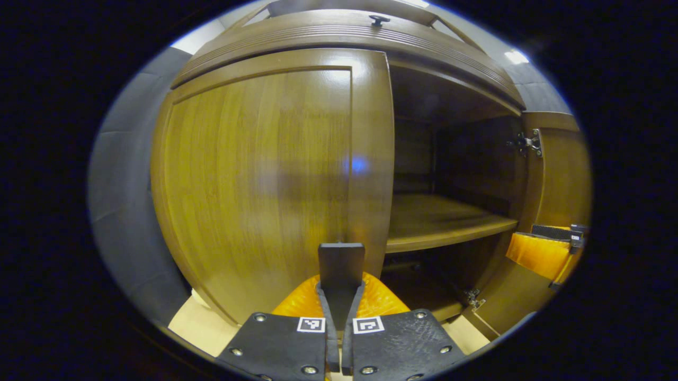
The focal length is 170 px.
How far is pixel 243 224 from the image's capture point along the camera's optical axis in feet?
0.47

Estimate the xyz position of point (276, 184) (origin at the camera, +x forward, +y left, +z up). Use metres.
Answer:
(0.139, 0.053, 0.008)

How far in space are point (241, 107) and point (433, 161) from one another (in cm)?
55.0

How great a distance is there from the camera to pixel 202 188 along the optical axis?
0.13m

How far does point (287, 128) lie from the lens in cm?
13.1

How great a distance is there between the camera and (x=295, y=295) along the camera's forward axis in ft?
0.31

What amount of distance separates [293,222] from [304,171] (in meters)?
0.05

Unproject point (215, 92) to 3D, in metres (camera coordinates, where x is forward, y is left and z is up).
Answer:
(0.113, 0.130, 0.120)

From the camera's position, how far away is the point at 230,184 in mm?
134

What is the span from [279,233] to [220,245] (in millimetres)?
77

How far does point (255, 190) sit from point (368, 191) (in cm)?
10.0

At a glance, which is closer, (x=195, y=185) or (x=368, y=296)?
(x=368, y=296)

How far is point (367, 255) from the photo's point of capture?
149mm

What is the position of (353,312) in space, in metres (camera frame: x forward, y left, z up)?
(0.071, -0.008, -0.076)

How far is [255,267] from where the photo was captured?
0.15 meters

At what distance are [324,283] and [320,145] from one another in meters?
0.12

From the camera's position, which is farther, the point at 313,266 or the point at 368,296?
the point at 313,266

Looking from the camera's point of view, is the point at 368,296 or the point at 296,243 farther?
the point at 296,243

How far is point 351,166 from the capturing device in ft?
0.45

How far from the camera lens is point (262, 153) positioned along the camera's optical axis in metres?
0.13

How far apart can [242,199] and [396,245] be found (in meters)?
0.16
